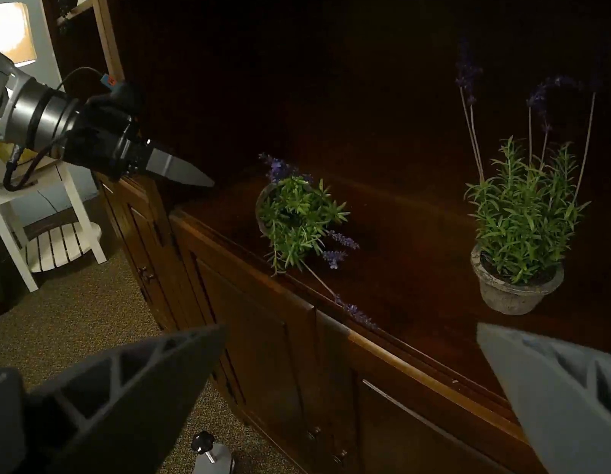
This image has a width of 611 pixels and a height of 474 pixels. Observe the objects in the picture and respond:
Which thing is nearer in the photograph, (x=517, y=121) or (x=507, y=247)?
(x=507, y=247)

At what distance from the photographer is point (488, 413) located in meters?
0.316

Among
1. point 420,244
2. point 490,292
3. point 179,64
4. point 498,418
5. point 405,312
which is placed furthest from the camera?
point 179,64

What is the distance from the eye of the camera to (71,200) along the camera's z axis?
1881 mm

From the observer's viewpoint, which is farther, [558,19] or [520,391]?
[558,19]

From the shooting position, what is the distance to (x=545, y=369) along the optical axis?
7.7 centimetres

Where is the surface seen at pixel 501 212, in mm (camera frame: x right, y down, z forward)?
(200, -25, 356)

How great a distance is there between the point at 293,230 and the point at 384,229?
17.6cm

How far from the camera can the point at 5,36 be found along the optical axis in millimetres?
1461

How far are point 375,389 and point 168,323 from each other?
100.0 cm

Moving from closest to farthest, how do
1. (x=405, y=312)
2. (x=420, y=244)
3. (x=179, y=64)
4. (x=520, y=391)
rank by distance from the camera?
(x=520, y=391), (x=405, y=312), (x=420, y=244), (x=179, y=64)

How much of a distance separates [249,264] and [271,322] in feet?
0.324

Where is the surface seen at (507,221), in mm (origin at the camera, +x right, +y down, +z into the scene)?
(200, -15, 346)

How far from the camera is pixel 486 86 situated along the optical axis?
467 millimetres

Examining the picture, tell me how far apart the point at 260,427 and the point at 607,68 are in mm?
1075

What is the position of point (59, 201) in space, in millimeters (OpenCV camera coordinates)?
(-1688, -233, 2509)

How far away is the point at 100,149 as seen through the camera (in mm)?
422

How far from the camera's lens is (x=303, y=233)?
0.472 metres

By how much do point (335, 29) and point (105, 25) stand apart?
0.382 meters

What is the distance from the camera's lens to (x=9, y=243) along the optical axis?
175.9 cm

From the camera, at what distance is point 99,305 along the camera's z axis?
1.731m

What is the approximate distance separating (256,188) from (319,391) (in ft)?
1.359

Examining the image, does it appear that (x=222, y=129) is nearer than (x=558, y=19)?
No
